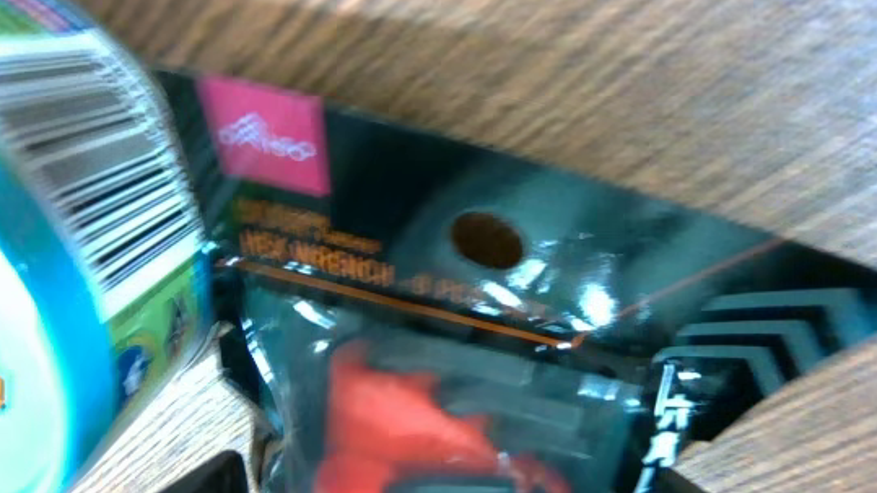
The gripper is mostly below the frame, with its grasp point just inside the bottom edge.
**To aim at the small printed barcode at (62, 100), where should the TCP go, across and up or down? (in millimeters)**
You point straight at the small printed barcode at (62, 100) after moving 40 millimetres left and 66 millimetres up.

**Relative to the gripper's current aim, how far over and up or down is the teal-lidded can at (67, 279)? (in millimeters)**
Lining the jaws up with the teal-lidded can at (67, 279) requires a translation of 38 millimetres left and 49 millimetres up.

